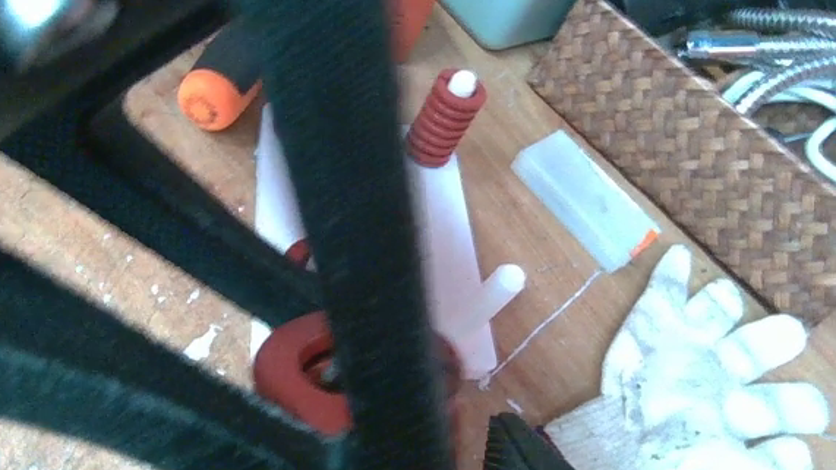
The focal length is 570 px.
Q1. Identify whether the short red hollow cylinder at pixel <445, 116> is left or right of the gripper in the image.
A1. right

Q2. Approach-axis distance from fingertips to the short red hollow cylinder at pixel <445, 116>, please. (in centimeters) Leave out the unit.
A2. 23.9

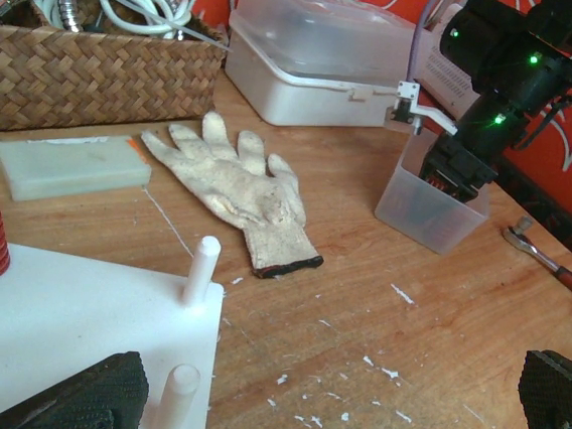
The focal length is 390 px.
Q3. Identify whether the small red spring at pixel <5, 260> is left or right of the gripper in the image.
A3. left

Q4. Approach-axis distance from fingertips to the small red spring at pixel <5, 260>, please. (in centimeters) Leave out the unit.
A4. 12.0

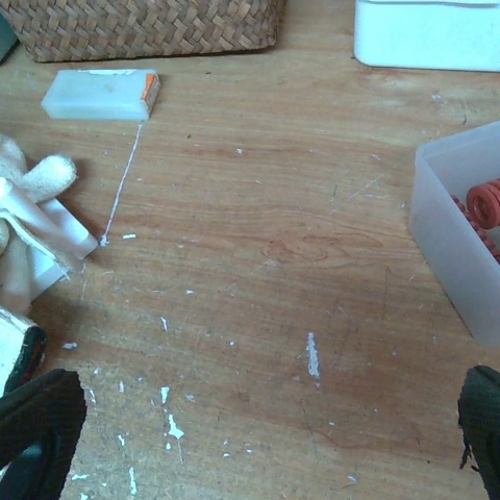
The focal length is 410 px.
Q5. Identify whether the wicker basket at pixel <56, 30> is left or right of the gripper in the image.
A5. left

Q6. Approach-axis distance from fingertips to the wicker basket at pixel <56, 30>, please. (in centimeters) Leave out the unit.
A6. 35.4

